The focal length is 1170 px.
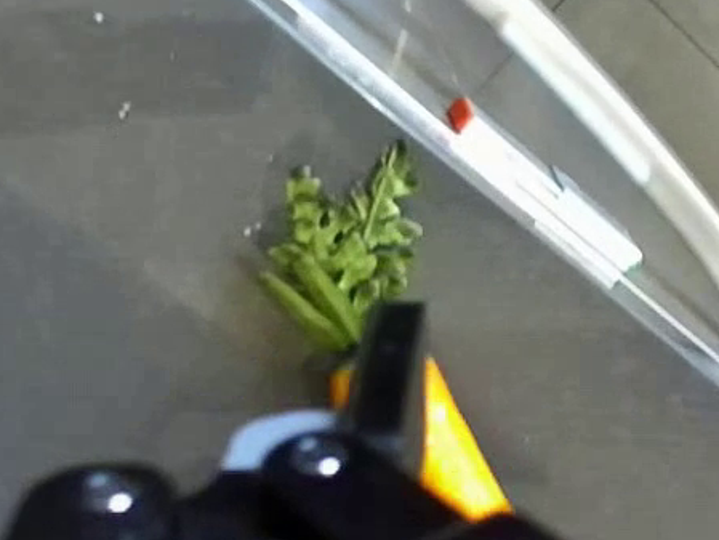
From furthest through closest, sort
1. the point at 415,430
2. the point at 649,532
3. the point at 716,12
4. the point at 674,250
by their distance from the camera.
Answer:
the point at 716,12 > the point at 674,250 > the point at 649,532 > the point at 415,430

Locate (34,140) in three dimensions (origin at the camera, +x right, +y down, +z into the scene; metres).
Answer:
(-0.104, -0.043, 0.401)

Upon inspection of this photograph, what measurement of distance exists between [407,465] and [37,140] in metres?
0.30

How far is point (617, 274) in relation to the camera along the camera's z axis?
45.4 cm

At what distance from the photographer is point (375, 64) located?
43.7 cm

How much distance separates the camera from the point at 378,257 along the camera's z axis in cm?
42.0

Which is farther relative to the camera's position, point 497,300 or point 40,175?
point 497,300

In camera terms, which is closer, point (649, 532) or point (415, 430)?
point (415, 430)

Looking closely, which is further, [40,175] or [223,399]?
[223,399]

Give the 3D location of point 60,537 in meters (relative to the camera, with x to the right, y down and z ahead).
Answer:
(-0.025, 0.023, 0.107)

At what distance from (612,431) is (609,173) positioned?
128 mm

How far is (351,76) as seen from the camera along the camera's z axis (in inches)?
15.88

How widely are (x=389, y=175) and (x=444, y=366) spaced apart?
80 mm

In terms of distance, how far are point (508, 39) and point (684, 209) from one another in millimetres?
111

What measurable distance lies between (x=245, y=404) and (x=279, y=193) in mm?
83

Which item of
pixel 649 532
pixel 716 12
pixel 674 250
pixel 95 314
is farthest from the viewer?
pixel 716 12

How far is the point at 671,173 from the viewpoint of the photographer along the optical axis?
0.51 meters

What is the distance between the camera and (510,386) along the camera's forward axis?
0.45m

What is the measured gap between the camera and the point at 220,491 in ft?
0.41

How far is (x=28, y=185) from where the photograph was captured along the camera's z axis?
40.7 centimetres

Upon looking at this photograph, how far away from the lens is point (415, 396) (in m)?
0.13

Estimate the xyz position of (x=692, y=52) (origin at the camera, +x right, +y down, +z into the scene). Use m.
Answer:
(0.388, -0.255, 1.328)

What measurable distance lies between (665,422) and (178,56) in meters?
0.23
